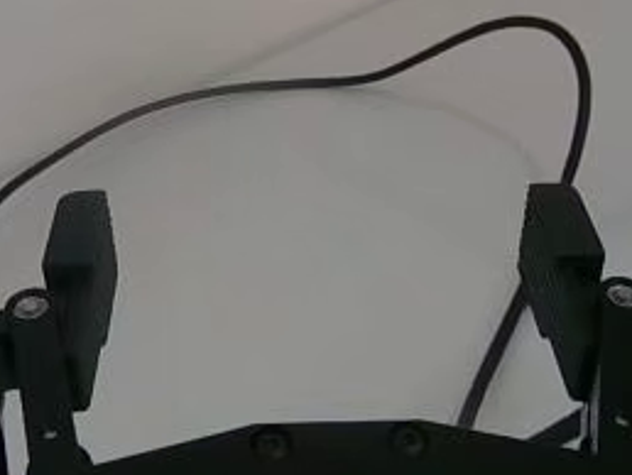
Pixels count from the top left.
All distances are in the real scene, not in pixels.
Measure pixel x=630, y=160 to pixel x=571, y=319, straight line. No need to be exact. 30 centimeters.
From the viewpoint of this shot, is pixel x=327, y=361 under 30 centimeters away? No.
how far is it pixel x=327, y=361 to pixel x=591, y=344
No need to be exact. 21 centimeters.
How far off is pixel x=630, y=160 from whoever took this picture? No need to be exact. 43 centimeters.
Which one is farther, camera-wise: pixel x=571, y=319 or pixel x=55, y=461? Pixel x=571, y=319.
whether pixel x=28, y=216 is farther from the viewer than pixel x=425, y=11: No.
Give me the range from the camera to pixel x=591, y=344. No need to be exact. 15 centimeters.
